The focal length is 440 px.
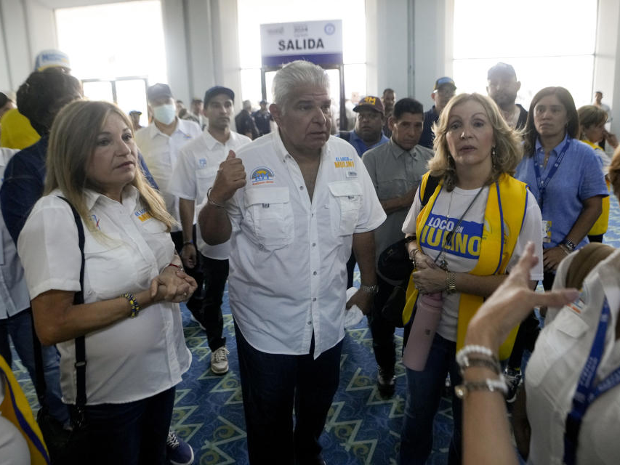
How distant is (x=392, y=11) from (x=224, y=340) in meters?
8.83

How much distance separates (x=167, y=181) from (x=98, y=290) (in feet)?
8.37

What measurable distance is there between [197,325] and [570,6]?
11493 millimetres

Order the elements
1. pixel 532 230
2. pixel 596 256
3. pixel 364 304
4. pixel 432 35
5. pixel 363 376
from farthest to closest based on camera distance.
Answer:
1. pixel 432 35
2. pixel 363 376
3. pixel 364 304
4. pixel 532 230
5. pixel 596 256

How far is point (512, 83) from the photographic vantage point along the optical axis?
10.5 feet

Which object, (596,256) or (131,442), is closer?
(596,256)

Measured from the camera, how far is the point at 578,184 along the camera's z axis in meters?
2.38

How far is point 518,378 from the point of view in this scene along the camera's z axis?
2552 mm

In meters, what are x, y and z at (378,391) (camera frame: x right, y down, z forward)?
(0.41, 0.97, 2.68)

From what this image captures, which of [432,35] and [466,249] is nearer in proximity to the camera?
[466,249]

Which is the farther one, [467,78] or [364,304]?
[467,78]

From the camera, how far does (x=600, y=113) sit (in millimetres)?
3596

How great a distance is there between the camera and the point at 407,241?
2.03 m

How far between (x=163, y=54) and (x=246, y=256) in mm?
10992

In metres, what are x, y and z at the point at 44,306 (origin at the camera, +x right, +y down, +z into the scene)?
(-0.75, 0.21, 1.22)

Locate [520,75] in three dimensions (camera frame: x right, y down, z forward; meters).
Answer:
(5.01, -3.74, 10.60)

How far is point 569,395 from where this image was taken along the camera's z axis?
3.03 ft

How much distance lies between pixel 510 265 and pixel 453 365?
44 cm

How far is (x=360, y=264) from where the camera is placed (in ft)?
6.54

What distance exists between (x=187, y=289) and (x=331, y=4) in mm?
10822

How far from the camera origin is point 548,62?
10.7 meters

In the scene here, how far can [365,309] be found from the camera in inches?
77.5

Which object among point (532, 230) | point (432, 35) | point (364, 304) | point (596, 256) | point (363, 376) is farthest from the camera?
point (432, 35)
